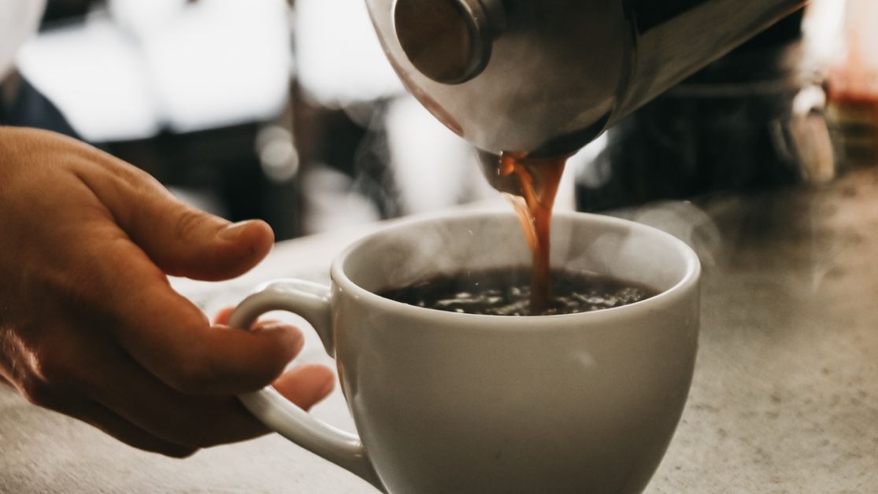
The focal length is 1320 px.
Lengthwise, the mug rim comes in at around 0.10 meters.
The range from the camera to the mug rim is 0.32 meters.
